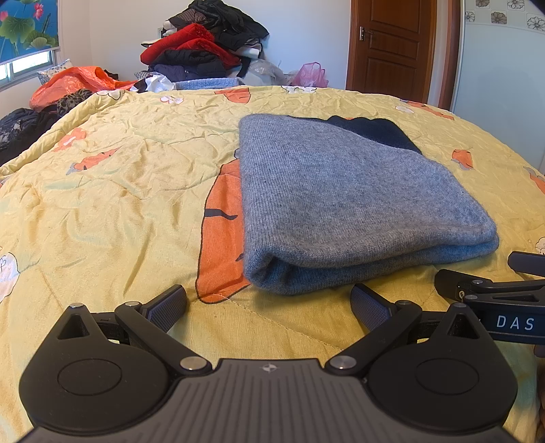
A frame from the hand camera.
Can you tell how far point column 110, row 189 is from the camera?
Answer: 0.24 metres
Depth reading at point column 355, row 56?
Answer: 1.86 metres
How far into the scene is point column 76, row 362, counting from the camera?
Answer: 0.05 metres
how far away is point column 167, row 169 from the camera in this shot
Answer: 0.27 metres
